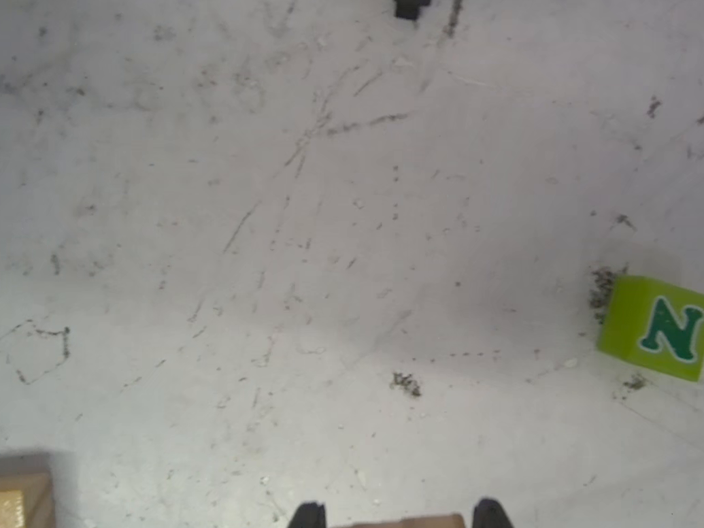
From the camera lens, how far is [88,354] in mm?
182

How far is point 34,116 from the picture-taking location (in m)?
0.184

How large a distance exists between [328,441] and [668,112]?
0.600ft

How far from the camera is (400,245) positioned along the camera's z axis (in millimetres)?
178

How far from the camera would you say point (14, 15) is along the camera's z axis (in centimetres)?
18.5

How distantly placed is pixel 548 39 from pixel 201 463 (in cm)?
20.5

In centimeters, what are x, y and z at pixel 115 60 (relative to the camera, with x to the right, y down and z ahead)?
(-8.8, -7.2, 18.3)

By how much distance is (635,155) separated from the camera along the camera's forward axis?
17.4 cm

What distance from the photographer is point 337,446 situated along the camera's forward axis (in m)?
0.177

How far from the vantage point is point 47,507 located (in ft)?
0.583

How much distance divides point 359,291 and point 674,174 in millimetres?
135

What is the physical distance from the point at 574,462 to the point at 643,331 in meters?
0.057

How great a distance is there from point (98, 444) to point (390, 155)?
0.492ft

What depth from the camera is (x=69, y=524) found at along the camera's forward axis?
0.181 meters

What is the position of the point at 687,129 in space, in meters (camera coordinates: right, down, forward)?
(0.137, -0.051, 0.173)

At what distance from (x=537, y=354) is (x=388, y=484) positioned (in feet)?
0.247

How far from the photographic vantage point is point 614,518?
171mm

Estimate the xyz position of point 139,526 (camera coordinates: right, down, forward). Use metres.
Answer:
(-0.078, 0.092, 0.179)
